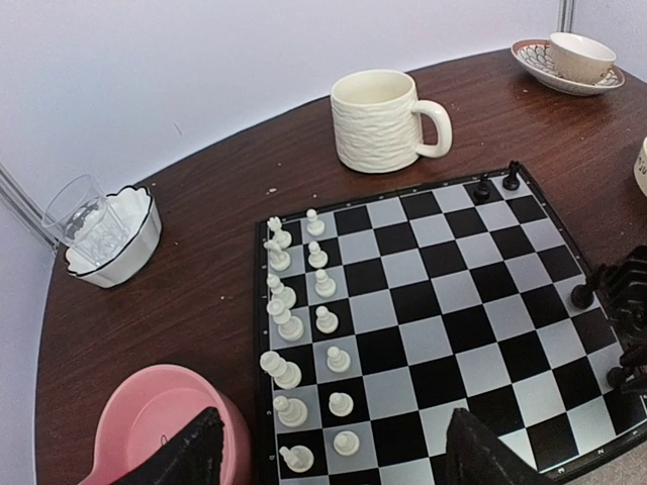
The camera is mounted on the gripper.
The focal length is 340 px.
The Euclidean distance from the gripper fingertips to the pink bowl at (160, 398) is 21.3 centimetres.
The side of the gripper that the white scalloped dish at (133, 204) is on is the left.
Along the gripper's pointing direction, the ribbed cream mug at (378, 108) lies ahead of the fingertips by 26.7 centimetres.
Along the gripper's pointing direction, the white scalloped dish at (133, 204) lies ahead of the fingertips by 30.8 centimetres.
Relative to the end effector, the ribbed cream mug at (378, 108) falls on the right.
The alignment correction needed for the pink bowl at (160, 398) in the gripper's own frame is 14.4 centimetres to the left and 12.0 centimetres down.
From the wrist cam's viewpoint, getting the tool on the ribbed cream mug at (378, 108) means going up.
